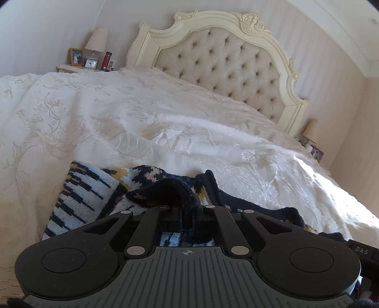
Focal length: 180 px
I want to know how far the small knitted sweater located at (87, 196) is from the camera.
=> Around 12.8 cm.
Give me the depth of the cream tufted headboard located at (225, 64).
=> Around 139.7 cm.
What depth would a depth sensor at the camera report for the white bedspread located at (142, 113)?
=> Around 45.6 cm.
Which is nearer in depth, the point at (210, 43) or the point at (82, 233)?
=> The point at (82, 233).
